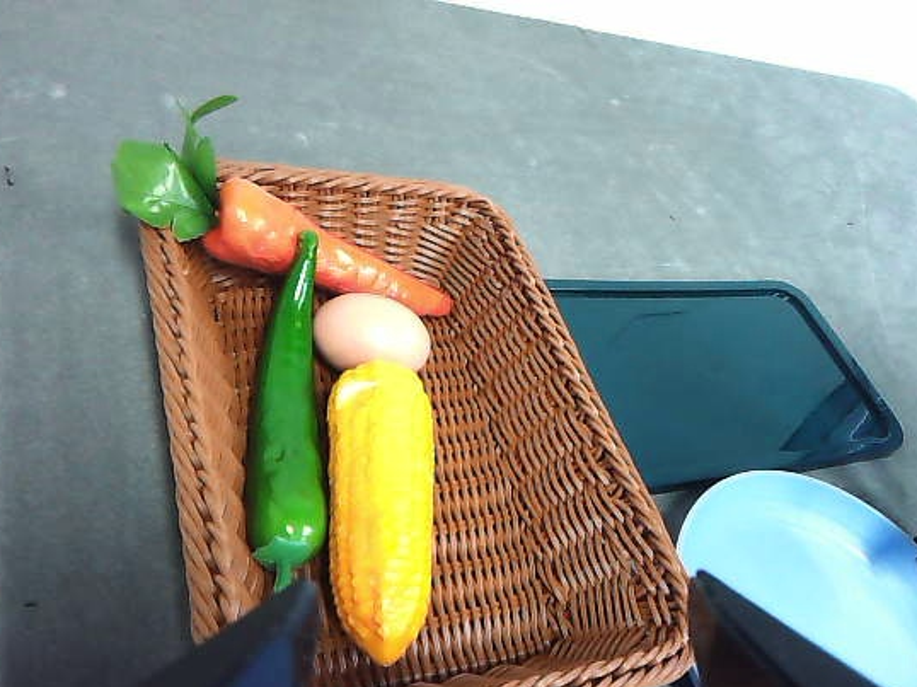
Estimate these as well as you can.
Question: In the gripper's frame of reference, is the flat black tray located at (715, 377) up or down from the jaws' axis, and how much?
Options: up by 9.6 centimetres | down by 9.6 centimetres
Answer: down by 9.6 centimetres

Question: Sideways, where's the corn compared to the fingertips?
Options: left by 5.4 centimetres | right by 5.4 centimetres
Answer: left by 5.4 centimetres

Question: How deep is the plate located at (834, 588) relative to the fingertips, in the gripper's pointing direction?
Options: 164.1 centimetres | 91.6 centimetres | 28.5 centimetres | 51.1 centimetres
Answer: 28.5 centimetres

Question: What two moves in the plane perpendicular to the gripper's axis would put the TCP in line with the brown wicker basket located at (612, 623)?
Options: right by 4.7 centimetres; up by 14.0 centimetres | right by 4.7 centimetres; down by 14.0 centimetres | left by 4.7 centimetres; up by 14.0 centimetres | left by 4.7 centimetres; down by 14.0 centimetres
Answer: right by 4.7 centimetres; down by 14.0 centimetres

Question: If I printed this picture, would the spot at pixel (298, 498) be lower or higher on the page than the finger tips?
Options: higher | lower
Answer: higher

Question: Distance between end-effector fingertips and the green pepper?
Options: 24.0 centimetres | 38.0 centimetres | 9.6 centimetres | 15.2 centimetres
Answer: 24.0 centimetres

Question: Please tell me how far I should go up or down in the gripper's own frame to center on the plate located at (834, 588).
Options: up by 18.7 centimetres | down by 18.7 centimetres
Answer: down by 18.7 centimetres

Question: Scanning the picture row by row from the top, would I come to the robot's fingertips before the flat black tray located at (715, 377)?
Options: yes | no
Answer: no

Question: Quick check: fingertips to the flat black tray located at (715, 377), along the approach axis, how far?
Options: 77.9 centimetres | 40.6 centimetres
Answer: 40.6 centimetres

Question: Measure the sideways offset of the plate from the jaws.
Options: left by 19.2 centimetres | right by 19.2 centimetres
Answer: right by 19.2 centimetres

